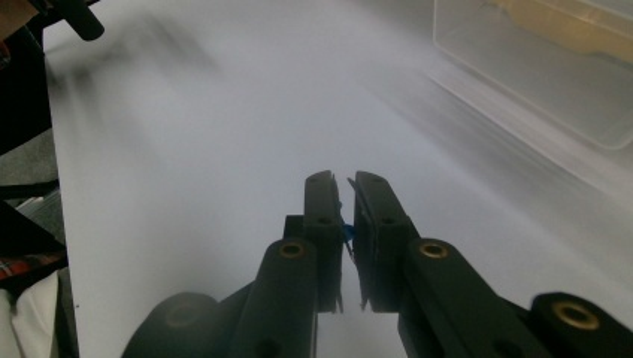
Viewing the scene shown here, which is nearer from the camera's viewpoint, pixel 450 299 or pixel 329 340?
pixel 450 299

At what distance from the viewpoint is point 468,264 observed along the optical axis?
6.5 cm

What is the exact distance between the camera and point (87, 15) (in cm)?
30.3

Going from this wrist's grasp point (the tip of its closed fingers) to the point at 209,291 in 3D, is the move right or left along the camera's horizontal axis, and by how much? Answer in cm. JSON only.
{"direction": "left", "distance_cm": 6.8}

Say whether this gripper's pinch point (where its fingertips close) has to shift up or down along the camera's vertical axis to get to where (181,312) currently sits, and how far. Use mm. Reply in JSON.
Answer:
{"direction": "down", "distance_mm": 17}

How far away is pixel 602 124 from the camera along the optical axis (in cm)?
17.5

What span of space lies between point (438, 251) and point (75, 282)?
0.230 m

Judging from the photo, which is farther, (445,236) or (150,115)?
(150,115)

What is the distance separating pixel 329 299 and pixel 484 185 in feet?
0.425

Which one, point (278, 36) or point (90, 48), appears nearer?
point (278, 36)

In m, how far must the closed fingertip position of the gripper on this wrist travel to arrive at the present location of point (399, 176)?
0.086

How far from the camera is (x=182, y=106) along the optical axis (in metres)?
0.268

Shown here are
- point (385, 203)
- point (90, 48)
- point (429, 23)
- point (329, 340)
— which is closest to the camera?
point (385, 203)

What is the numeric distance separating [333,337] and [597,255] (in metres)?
0.125

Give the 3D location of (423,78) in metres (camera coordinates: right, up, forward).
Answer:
(0.074, 0.069, 0.222)

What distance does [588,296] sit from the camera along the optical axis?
0.451 feet

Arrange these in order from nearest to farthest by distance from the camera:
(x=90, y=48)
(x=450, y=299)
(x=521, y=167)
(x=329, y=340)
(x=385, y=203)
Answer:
(x=450, y=299)
(x=385, y=203)
(x=329, y=340)
(x=521, y=167)
(x=90, y=48)

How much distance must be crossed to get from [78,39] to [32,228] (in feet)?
0.847

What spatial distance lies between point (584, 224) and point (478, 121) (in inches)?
3.00

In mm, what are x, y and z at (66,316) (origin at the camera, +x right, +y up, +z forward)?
(-225, -125, 290)

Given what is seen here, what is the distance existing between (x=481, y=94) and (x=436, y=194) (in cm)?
7.7

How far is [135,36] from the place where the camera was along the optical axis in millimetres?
345

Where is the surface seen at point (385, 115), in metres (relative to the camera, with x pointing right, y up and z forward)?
(0.046, 0.041, 0.214)

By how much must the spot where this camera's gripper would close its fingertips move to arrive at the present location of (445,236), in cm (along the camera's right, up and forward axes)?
(5.7, -2.3, 5.2)

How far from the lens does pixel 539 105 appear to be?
19.0 cm

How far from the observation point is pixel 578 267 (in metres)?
0.143

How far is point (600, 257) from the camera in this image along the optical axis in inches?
5.65
